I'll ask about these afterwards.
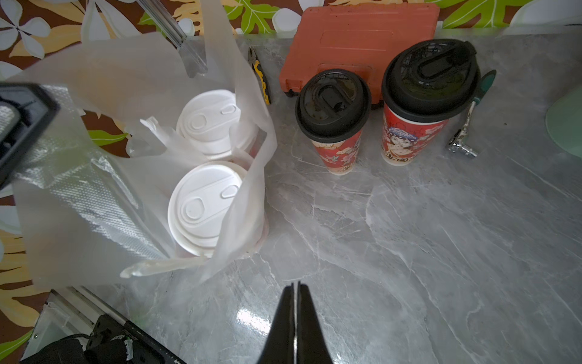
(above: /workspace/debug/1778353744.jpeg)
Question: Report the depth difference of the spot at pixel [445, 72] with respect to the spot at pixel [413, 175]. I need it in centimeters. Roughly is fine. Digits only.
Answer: -15

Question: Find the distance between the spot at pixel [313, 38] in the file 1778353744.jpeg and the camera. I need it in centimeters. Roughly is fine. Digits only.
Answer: 42

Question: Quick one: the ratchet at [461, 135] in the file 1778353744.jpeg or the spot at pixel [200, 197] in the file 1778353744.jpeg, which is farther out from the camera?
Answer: ratchet at [461, 135] in the file 1778353744.jpeg

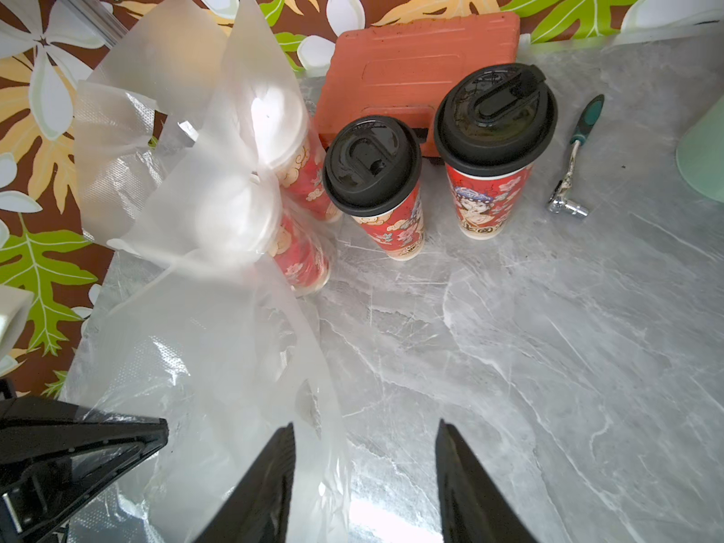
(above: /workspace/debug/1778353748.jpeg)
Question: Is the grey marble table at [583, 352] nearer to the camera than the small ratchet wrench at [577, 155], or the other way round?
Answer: grey marble table

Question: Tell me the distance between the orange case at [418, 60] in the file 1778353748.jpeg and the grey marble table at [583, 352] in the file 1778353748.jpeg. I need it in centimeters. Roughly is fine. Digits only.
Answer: 40

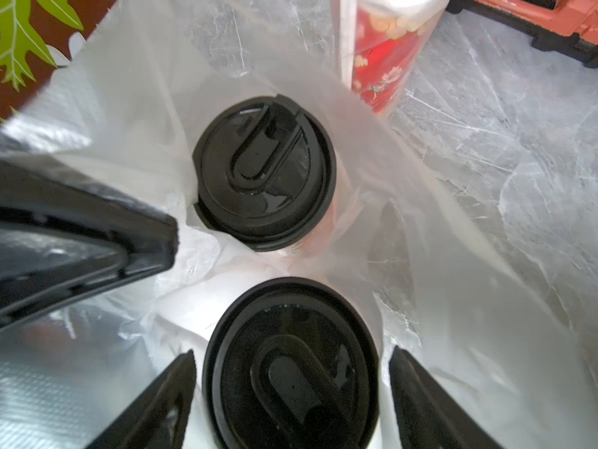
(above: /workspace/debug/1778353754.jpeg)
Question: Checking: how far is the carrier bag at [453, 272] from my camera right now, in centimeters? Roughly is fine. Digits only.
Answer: 29

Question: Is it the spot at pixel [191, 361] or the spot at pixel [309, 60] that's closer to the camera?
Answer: spot at pixel [191, 361]

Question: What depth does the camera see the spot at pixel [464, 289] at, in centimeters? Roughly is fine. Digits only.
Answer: 29

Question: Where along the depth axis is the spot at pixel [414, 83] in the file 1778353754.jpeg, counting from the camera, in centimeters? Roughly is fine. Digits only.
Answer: 34

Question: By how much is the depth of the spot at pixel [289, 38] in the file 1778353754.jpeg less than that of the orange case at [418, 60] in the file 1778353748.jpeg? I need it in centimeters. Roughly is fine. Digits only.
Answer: 6

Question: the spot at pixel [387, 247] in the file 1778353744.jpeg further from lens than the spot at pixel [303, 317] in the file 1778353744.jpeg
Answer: yes

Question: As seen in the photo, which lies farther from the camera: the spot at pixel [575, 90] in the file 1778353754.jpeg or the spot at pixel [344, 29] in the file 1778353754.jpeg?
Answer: spot at pixel [575, 90] in the file 1778353754.jpeg

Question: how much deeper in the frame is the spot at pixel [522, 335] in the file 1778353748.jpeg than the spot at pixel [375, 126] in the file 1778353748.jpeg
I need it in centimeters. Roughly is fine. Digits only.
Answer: 9

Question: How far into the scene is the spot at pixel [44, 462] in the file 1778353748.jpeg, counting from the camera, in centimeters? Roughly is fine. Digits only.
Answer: 16

